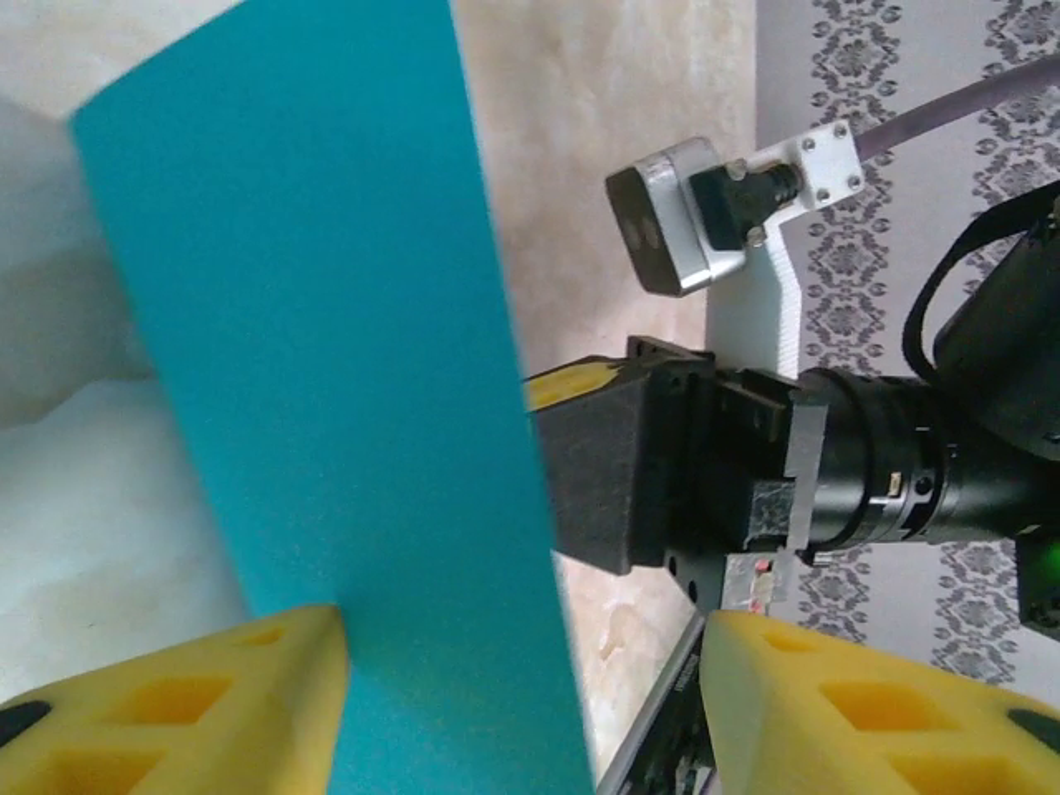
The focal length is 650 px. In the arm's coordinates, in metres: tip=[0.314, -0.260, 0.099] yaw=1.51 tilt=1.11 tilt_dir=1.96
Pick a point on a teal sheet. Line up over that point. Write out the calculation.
Teal sheet: at (381, 381)
Where the gripper would land: (171, 555)
Gap right in the picture ≈ -0.017 m (as if seen from straight overhead; perspective puts the point's pixel right of the landing spot)
Gap up in the picture ≈ 0.037 m
Picture right, in the arm's axes = (cos(yaw), sin(yaw)) = (cos(1.51), sin(1.51)) = (0.061, 0.998)
Picture up, in the arm's axes = (-sin(yaw), cos(yaw)) = (-0.998, 0.061)
Move = gap right × picture right + gap up × picture up = -0.017 × (0.061, 0.998) + 0.037 × (-0.998, 0.061) = (-0.038, -0.015) m
Target = tip + move = (0.314, -0.260) + (-0.038, -0.015) = (0.276, -0.275) m
Length of the move = √((-0.038)² + (-0.015)²) = 0.041 m
Lined up before moving (within 0.02 m)? 0.041 ≥ 0.02, so no
